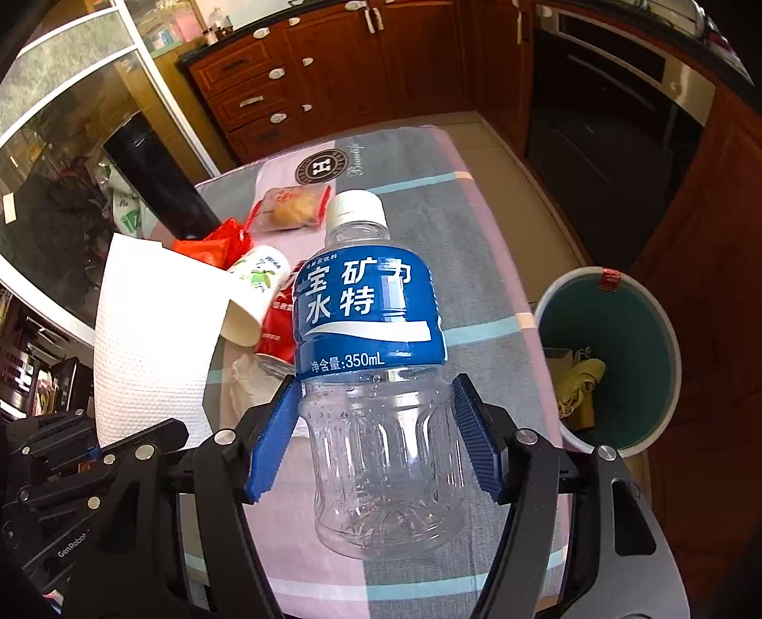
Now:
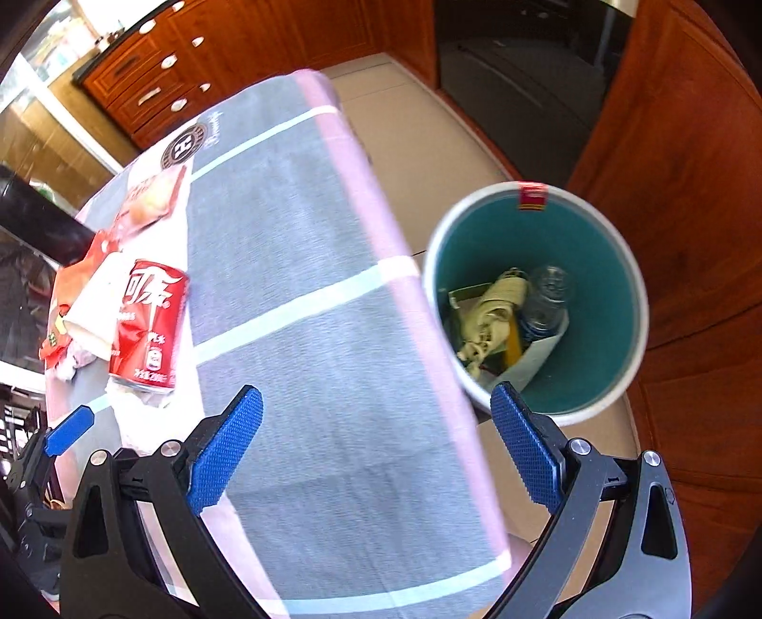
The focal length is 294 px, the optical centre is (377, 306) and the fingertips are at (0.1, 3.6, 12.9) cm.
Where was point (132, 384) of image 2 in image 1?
[291, 367]
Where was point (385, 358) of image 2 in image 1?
[515, 383]
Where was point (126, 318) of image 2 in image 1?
[285, 308]
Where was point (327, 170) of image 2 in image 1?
[476, 233]
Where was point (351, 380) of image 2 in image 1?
[489, 395]
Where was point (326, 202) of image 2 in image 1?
[476, 259]
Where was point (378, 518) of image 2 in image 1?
[488, 506]
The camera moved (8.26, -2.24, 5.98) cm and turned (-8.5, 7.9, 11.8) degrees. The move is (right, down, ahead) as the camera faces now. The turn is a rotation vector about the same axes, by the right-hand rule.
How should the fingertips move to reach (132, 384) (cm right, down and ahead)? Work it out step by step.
In image 1: (291, 367)
Lens distortion: too large to triangulate
Estimated depth ~ 14.3 cm
Right of the camera ~ -16.7 cm
Down from the camera ~ 5.3 cm
Offset = (right, down, depth) - fingertips = (-16.7, 5.3, 14.3) - (0.1, 3.6, 12.9) = (-16.8, 1.7, 1.4) cm
Would closing now pinch that exact spot? no
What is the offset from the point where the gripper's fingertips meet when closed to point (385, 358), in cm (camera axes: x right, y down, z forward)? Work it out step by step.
In image 1: (515, 383)
Lens distortion: too large to triangulate
Estimated depth ~ 17.0 cm
Right of the camera = (x - centre x) * depth / focal length = (385 - 377) * 17.0 / 294 = 0.5 cm
Down from the camera = (y - centre y) * depth / focal length = (358 - 306) * 17.0 / 294 = 3.0 cm
Offset = (right, down, depth) - fingertips = (0.5, 3.0, 17.0) - (0.1, 3.6, 12.9) = (0.4, -0.6, 4.1) cm
Would closing now pinch that exact spot? no
